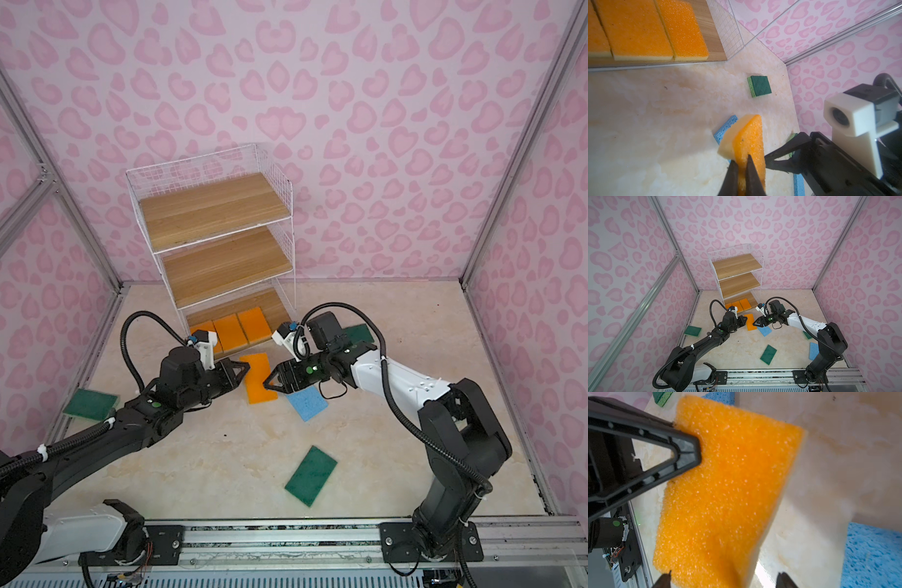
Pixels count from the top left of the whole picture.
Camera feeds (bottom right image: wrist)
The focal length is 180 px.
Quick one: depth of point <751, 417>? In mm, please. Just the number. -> 88
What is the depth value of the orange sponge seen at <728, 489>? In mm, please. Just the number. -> 98
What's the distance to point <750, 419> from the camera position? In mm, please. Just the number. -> 89
